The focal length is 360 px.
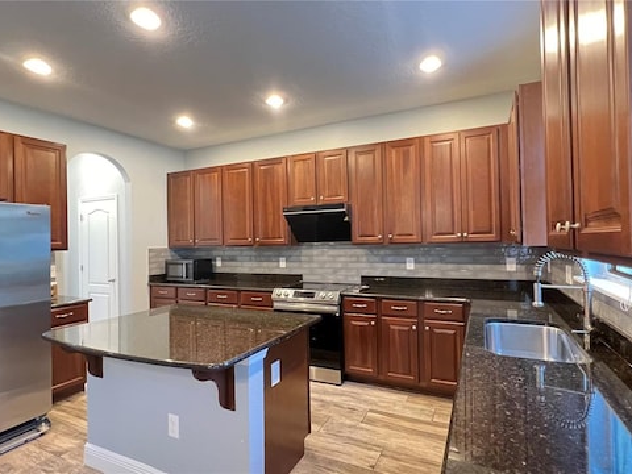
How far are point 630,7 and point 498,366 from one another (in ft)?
3.91

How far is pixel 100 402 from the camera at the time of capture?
2185mm

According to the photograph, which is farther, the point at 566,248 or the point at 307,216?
the point at 307,216

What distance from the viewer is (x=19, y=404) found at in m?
2.61

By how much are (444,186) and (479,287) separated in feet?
3.40

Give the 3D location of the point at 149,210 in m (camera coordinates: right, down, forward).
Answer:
(-2.12, -0.34, 4.61)

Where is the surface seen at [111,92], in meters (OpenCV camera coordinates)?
(-1.75, -1.24, 3.11)

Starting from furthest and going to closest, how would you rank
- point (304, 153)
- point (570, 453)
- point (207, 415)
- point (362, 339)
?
point (304, 153) → point (362, 339) → point (207, 415) → point (570, 453)

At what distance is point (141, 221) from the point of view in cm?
452

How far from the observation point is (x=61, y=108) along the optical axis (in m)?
3.47

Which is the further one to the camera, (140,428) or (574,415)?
(140,428)

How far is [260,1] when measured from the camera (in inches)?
77.1

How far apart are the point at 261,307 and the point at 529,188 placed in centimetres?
275

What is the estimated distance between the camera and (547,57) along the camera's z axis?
1.10 meters

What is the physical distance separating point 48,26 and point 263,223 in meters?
2.47

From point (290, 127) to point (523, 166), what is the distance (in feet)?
8.65

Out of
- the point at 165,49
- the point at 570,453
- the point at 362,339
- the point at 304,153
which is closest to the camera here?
the point at 570,453

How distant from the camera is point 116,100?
3.28 m

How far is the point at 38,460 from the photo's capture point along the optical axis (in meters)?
2.34

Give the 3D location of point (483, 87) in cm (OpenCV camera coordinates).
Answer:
(149, -133, 312)

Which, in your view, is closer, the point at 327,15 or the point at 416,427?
the point at 327,15

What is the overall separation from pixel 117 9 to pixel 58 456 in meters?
2.78

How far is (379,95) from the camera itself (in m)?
3.24
